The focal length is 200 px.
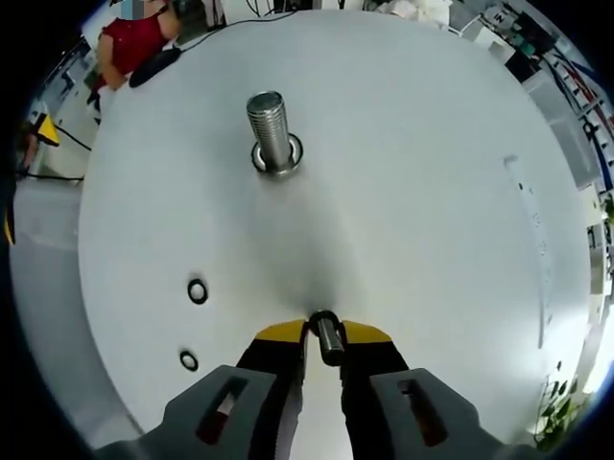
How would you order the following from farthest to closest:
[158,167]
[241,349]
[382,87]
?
1. [382,87]
2. [158,167]
3. [241,349]

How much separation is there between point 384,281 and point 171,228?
0.171 m

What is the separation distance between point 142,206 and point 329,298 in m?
0.186

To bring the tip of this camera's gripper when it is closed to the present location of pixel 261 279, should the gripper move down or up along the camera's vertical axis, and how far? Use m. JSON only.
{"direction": "up", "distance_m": 0.031}

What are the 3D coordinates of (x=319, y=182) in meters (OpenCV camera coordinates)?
(0.004, -0.038, 0.147)

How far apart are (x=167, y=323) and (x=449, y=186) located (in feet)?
0.891

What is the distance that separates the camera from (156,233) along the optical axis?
137 millimetres

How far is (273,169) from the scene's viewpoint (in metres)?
0.131

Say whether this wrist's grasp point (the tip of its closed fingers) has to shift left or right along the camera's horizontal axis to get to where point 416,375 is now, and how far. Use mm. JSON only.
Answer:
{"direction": "right", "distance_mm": 32}

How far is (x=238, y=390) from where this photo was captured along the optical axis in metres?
0.050

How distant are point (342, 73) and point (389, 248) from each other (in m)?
0.194

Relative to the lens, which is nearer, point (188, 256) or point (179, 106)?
point (188, 256)

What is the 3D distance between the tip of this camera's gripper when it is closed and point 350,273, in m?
0.042

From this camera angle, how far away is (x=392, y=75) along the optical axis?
0.581ft

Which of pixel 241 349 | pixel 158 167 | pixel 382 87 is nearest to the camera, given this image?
pixel 241 349

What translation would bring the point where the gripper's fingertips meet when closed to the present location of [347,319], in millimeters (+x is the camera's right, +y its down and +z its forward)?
(19, -3, 5)

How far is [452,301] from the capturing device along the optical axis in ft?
0.439

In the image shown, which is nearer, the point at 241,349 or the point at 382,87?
the point at 241,349

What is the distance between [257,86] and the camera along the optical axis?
16.6 cm

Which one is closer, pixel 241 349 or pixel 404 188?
pixel 241 349

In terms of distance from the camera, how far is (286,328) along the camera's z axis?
3.71 inches

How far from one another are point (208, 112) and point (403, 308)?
24.9cm

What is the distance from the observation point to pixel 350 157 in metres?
0.151

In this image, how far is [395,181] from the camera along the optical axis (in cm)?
14.9

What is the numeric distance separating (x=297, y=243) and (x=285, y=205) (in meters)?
0.029

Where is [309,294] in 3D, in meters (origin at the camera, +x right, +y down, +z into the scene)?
(-0.003, 0.041, 0.133)

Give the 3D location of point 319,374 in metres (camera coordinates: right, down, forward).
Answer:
(0.004, 0.102, 0.123)
